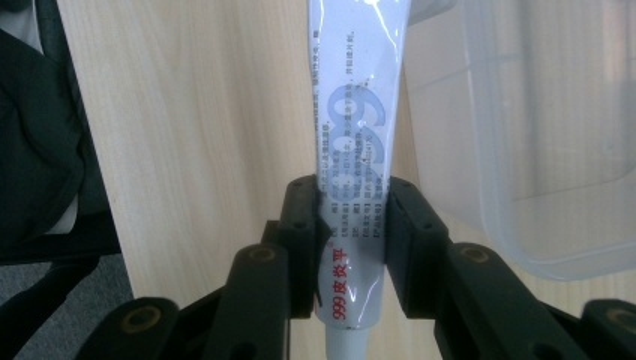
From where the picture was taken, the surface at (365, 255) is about 9 centimeters away.
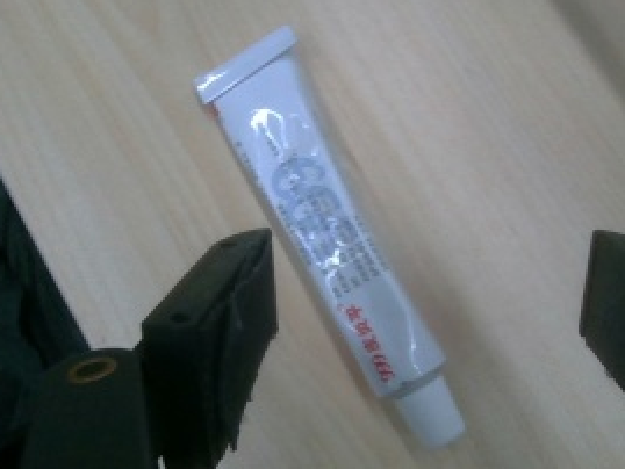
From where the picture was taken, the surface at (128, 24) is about 17 centimeters away.
